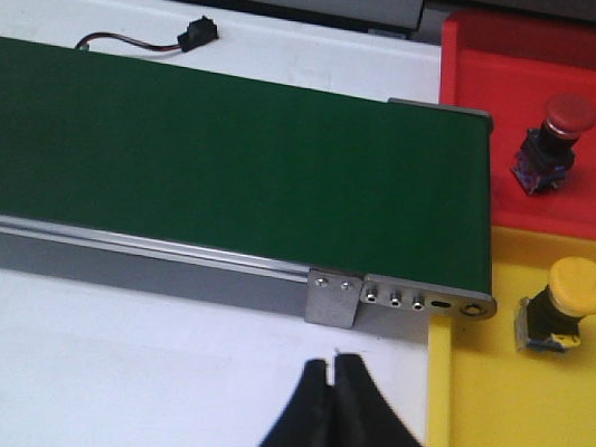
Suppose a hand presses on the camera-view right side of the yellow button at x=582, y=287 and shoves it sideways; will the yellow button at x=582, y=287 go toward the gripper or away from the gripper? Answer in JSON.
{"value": "toward the gripper"}

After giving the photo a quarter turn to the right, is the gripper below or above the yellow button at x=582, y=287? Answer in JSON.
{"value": "above"}

